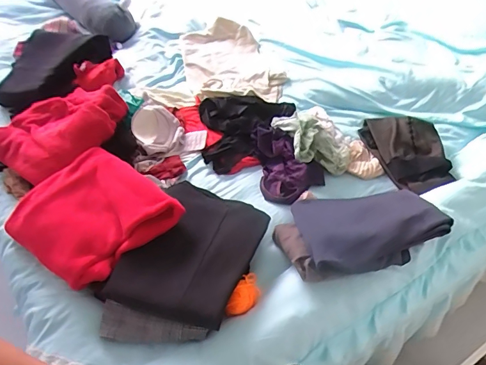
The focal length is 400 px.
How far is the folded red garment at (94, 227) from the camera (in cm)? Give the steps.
Edges: (135, 169), (48, 269)
Physical size ≈ 28.1 cm
Size in the image = √((135 − 48)² + (269 − 169)²) = 133 px
Distance from the camera = focal length × physical size ÷ size in the image = 400 × 28.1 ÷ 133 = 84.5 cm
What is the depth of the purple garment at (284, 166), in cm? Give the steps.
Edges: (278, 128), (278, 204)
Physical size ≈ 19.6 cm
Size in the image = 204 − 128 = 76 px
Distance from the camera = focal length × physical size ÷ size in the image = 400 × 19.6 ÷ 76 = 103.2 cm
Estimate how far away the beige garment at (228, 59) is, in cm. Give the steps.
Edges: (184, 73), (286, 73)
Physical size ≈ 33.2 cm
Size in the image = 286 − 184 = 102 px
Distance from the camera = focal length × physical size ÷ size in the image = 400 × 33.2 ÷ 102 = 130.2 cm
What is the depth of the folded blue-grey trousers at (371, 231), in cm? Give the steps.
Edges: (302, 239), (453, 223)
Physical size ≈ 33.4 cm
Size in the image = √((453 − 302)² + (239 − 223)²) = 152 px
Distance from the camera = focal length × physical size ÷ size in the image = 400 × 33.4 ÷ 152 = 87.9 cm
